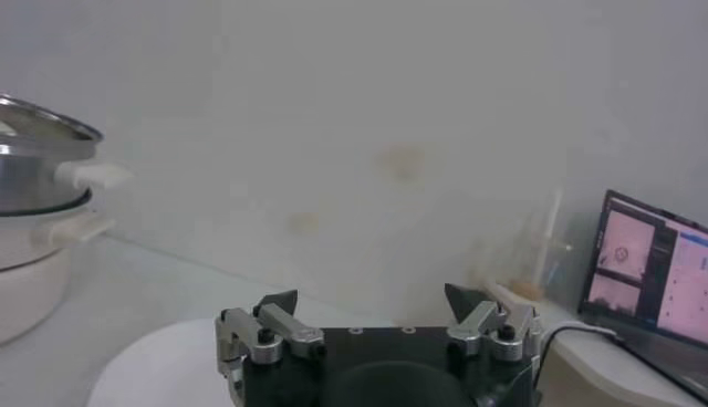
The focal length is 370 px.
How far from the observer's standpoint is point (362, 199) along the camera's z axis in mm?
714

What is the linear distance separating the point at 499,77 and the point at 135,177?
70.9 cm

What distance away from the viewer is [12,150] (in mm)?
313

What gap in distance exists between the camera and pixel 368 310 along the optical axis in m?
0.759

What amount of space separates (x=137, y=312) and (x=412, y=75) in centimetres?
58.8

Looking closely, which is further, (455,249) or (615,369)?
(455,249)

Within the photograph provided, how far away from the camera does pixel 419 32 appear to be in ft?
2.170

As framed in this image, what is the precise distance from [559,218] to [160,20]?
2.799ft

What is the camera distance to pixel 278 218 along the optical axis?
70.7 centimetres

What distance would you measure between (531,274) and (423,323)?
241mm

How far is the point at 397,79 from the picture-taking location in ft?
2.212

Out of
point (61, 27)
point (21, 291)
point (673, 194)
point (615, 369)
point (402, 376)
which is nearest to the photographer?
point (402, 376)

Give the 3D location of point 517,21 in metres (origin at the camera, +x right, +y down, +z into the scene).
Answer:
(0.298, -0.350, 0.671)

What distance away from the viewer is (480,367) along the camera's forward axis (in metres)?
0.144

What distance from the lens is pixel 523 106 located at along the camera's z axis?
0.705 m

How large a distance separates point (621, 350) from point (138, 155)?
2.868 ft

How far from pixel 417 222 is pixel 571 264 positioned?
1.165 ft

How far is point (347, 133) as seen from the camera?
0.687 m

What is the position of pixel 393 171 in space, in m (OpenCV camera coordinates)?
(0.071, -0.074, 0.709)

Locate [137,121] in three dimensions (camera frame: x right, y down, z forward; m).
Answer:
(-0.402, -0.164, 0.664)

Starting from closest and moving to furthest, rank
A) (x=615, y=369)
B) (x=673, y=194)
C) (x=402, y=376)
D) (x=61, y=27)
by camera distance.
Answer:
(x=402, y=376), (x=615, y=369), (x=61, y=27), (x=673, y=194)

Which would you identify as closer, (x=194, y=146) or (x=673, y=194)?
(x=194, y=146)
